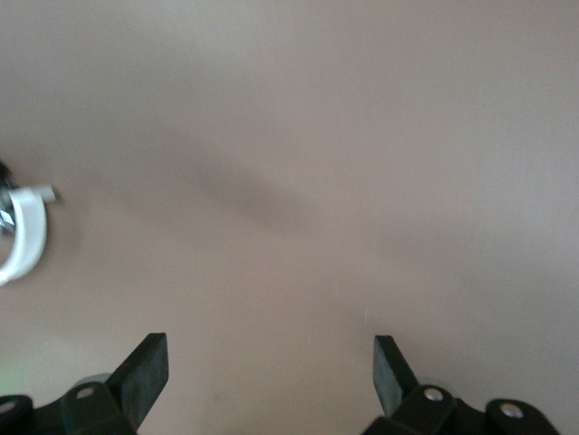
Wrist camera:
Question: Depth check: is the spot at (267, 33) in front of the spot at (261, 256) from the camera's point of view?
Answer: yes

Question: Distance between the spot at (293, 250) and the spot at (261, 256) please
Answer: 3.1 centimetres

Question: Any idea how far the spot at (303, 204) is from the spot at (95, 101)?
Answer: 21.1 centimetres

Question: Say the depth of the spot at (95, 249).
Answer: 35.5 centimetres

